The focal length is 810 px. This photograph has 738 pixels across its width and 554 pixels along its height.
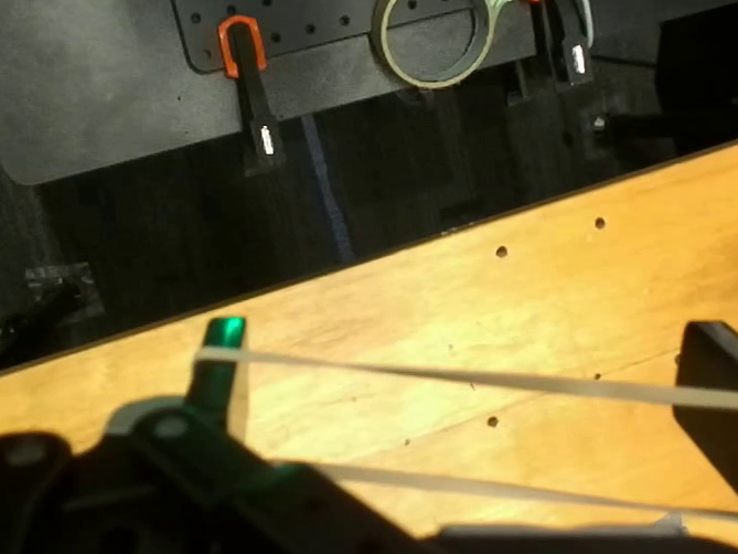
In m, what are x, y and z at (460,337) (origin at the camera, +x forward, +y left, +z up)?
(0.631, -0.069, -0.046)

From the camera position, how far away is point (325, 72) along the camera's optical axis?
0.591 meters

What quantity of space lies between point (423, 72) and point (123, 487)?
1.758ft

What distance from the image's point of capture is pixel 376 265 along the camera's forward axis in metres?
0.605

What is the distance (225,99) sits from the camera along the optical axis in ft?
1.921

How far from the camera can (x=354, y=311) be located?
609 mm

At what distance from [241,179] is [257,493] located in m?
1.420

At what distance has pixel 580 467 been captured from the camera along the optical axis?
0.672 meters

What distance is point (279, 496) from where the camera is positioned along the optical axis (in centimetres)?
9.3

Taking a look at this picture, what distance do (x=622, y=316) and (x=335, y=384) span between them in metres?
0.233

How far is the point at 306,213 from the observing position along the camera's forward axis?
1520mm

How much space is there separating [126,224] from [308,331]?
943 millimetres

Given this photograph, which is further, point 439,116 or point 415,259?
point 439,116

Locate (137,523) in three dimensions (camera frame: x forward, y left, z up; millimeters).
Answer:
(108, 31, -33)

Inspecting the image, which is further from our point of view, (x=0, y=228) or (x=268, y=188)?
(x=268, y=188)

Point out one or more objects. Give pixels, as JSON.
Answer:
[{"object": "band", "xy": [528, 381]}]

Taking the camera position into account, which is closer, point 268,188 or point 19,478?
point 19,478

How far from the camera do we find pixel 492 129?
156.3 cm
